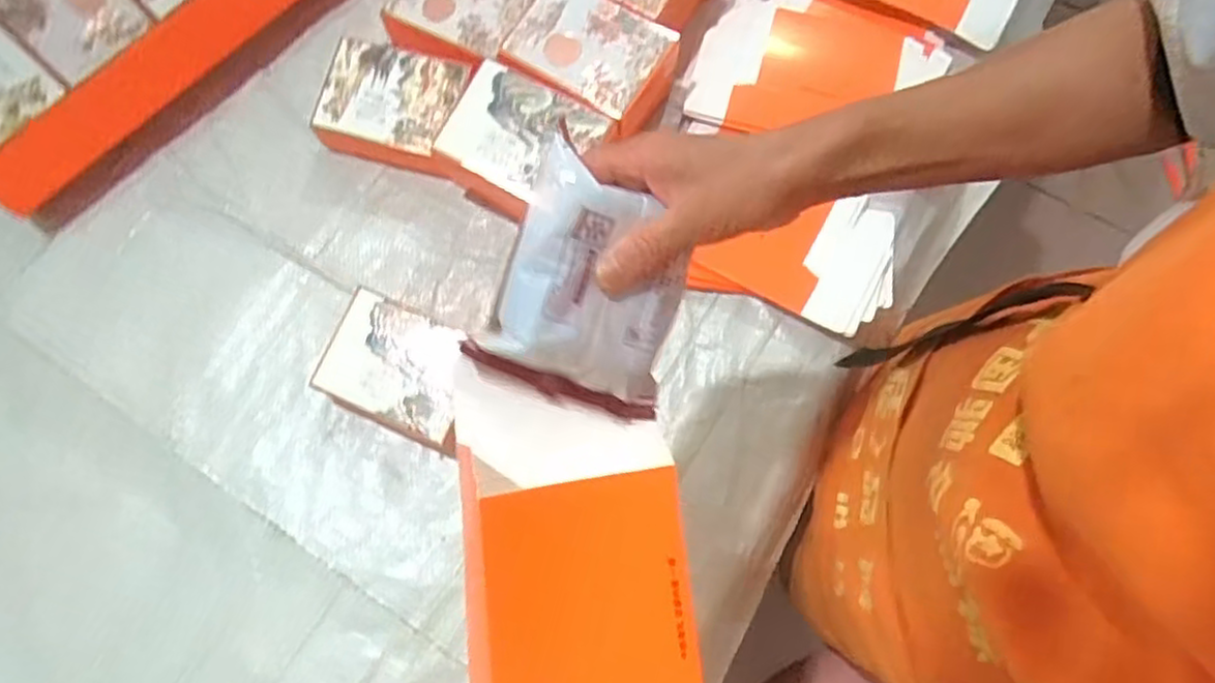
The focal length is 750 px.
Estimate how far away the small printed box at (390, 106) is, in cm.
72.1
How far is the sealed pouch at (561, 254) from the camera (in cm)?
35.6
